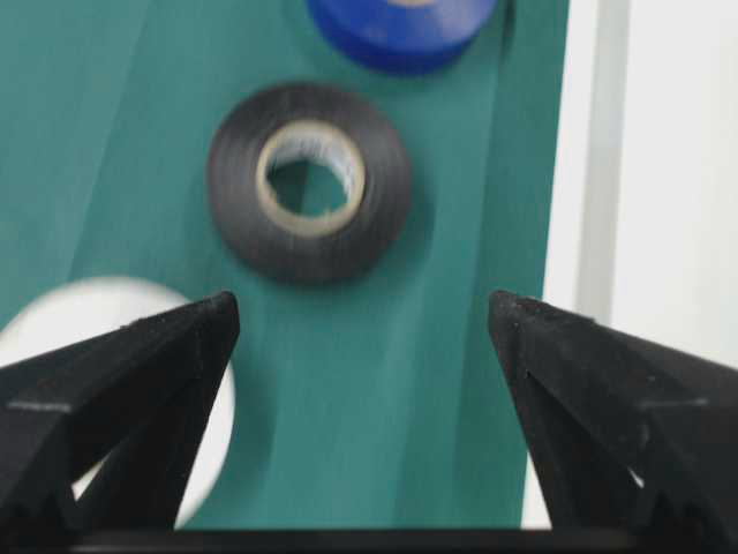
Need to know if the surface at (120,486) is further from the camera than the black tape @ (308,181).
Nope.
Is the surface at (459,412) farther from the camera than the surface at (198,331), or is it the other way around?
The surface at (459,412).
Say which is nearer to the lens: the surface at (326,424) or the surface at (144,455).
The surface at (144,455).
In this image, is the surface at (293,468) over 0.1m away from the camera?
Yep.
